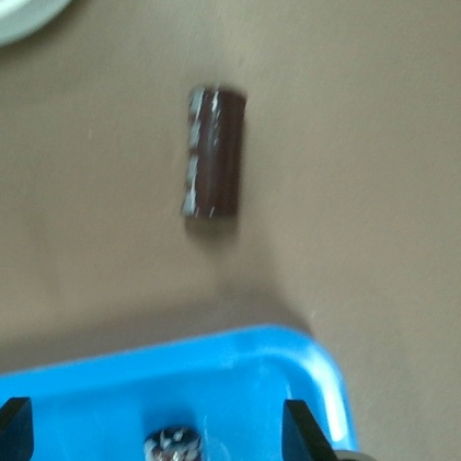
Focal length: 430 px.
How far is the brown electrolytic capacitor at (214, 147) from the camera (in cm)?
20.5
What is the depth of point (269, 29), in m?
0.222
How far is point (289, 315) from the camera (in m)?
0.227
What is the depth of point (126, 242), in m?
0.236
